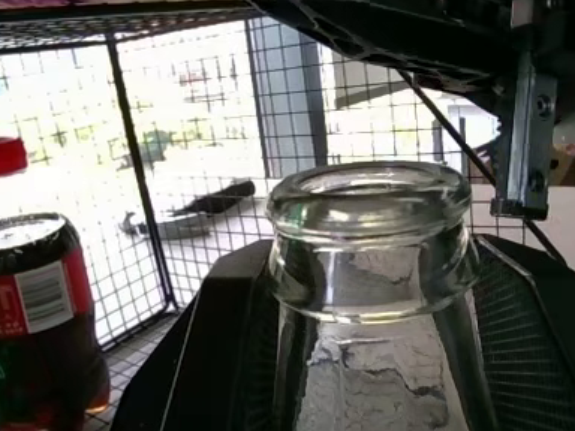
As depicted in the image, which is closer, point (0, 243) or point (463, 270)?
point (463, 270)

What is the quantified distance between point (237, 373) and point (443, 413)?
0.094ft

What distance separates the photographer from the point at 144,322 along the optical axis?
445 mm

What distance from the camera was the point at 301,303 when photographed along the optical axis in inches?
3.13

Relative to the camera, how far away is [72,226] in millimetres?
319

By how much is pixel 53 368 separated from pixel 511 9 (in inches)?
10.85

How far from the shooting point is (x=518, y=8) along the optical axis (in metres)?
0.14

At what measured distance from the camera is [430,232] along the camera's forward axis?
0.246 feet

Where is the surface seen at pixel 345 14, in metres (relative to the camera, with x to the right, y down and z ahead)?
(0.013, -0.046, 0.134)

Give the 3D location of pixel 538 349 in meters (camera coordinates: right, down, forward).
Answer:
(0.031, 0.016, 0.071)

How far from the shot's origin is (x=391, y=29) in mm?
139

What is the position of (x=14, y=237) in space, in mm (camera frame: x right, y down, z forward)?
(-131, 10, 291)

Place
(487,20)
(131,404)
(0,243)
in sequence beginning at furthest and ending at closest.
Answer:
(0,243), (487,20), (131,404)

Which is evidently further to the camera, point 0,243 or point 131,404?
point 0,243

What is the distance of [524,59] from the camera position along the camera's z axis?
0.14m

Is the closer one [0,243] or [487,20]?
[487,20]

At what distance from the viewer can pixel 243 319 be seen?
78 millimetres

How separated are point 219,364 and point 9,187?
0.26m

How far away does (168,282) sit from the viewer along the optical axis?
0.47m

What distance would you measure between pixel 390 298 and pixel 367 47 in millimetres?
83

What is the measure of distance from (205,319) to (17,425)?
29.0 centimetres

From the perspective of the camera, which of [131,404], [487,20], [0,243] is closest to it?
[131,404]
